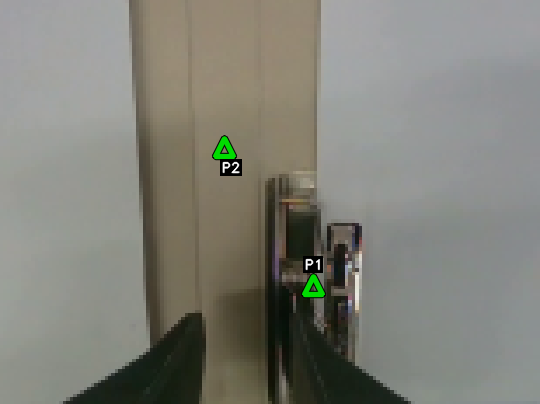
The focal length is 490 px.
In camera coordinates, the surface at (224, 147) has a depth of 15 centimetres.
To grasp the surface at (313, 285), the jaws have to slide right.
